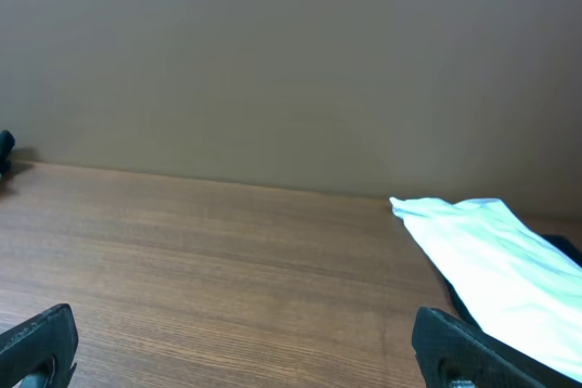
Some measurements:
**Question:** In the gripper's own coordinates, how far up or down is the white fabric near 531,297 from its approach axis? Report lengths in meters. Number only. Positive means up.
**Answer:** -0.175

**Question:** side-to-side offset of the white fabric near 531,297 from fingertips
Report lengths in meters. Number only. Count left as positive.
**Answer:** -0.287

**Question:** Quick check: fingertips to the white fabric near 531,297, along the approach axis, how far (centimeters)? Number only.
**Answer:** 21.3

